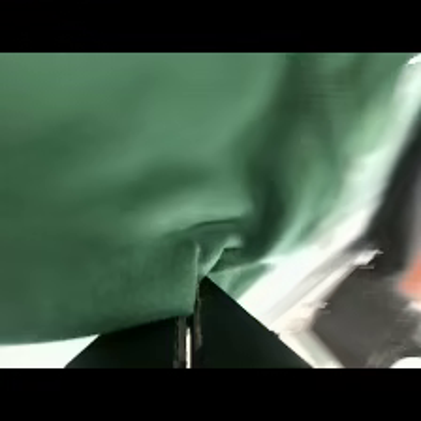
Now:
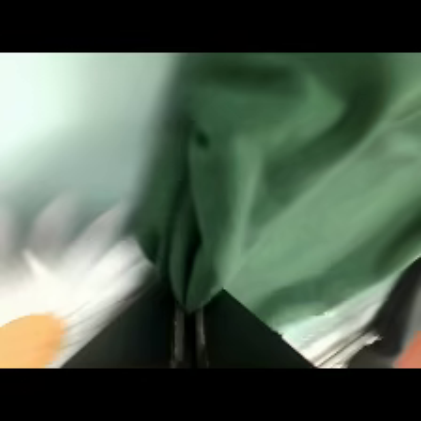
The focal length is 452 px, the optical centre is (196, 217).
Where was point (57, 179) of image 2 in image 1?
out of view
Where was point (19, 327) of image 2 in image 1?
out of view
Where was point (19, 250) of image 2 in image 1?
out of view
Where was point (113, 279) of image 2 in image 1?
out of view
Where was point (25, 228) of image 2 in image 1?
out of view
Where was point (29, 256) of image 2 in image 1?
out of view
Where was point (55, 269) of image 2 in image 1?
out of view
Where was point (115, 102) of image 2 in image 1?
out of view
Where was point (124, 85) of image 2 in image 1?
out of view
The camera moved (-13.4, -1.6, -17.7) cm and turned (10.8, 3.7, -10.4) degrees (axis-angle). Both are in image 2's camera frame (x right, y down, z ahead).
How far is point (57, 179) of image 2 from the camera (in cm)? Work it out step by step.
Match in image 1: out of view, so can't triangulate
Depth ≈ 13.5 cm
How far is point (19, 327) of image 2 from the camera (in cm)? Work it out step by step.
Match in image 1: out of view, so can't triangulate
Depth ≈ 16.2 cm
